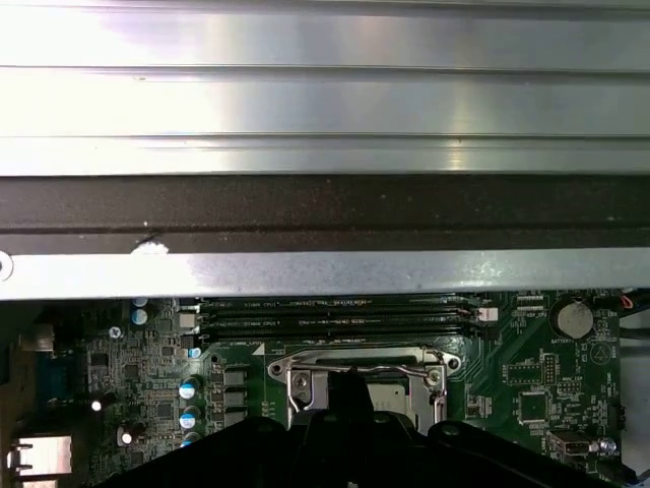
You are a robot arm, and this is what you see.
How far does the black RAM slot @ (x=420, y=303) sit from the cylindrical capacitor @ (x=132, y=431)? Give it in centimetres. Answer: 16.0
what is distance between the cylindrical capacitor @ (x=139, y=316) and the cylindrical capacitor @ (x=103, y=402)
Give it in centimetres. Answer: 4.6
